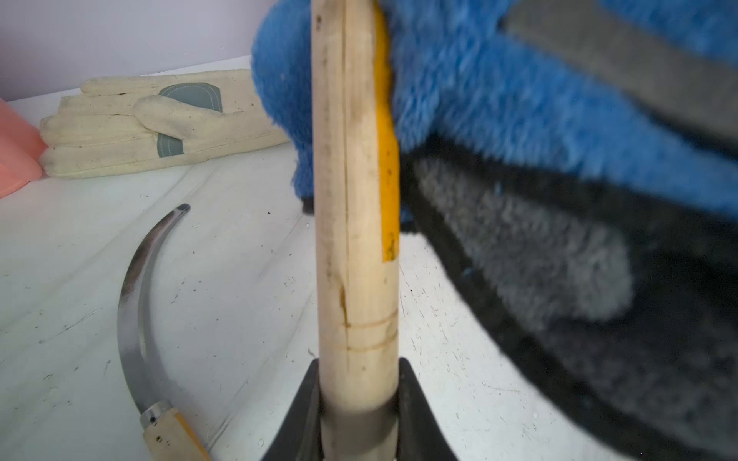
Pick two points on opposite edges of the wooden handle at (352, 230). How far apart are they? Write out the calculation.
Physical size ≈ 2.1 cm
Edge pixels: (316, 231), (399, 229)
Apparent size = sqrt((399 - 316)^2 + (231 - 229)^2) = 83 px
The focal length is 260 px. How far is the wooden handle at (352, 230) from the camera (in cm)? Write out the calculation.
Distance from the camera = focal length * physical size / apparent size = 260 * 2.1 / 83 = 6.6 cm
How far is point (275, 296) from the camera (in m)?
0.229
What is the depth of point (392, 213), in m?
0.065
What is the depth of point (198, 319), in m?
0.213
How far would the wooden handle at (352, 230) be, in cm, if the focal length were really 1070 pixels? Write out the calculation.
Distance from the camera = focal length * physical size / apparent size = 1070 * 2.1 / 83 = 27.1 cm
